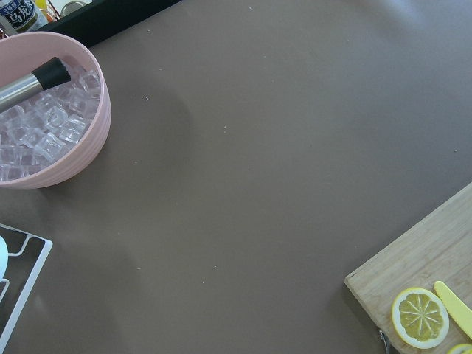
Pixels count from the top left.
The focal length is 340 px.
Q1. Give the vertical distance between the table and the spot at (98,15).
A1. 0.033 metres

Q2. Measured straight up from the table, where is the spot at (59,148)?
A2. 0.070 metres

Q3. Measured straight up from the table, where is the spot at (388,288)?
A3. 0.017 metres

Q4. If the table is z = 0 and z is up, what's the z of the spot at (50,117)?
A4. 0.063 metres

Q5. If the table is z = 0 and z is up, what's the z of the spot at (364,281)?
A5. 0.016 metres

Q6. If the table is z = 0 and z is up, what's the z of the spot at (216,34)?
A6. 0.000 metres

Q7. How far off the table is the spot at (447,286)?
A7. 0.016 metres

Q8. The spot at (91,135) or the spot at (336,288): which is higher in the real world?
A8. the spot at (91,135)

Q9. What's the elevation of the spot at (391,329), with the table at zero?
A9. 0.017 metres

